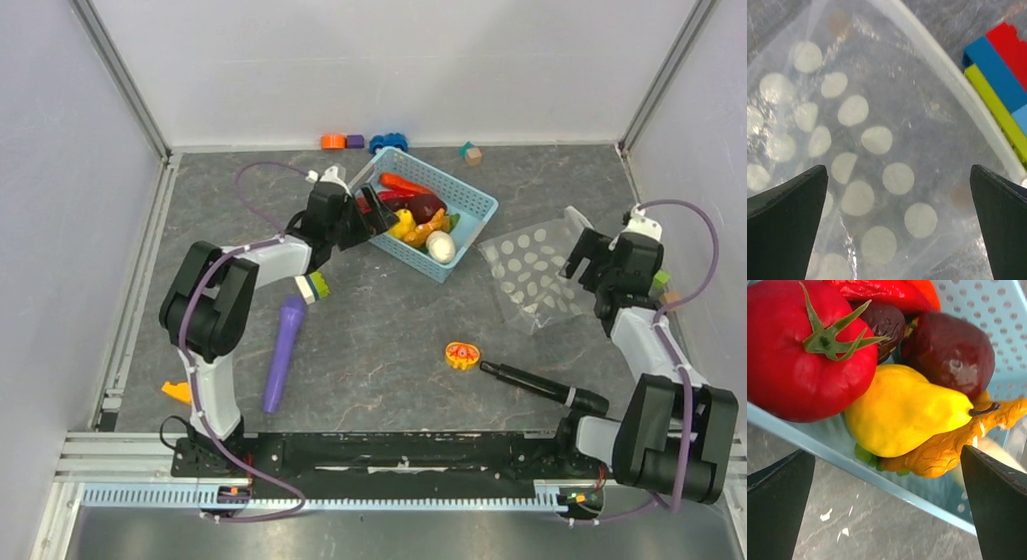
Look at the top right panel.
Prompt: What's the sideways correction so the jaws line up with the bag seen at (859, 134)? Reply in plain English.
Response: I'd say 3.9 cm left.

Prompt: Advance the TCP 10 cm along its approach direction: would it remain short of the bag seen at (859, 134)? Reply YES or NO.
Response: NO

